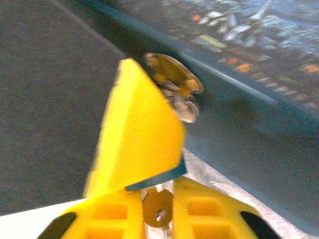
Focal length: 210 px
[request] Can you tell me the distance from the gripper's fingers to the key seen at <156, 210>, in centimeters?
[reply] 1.6 centimeters
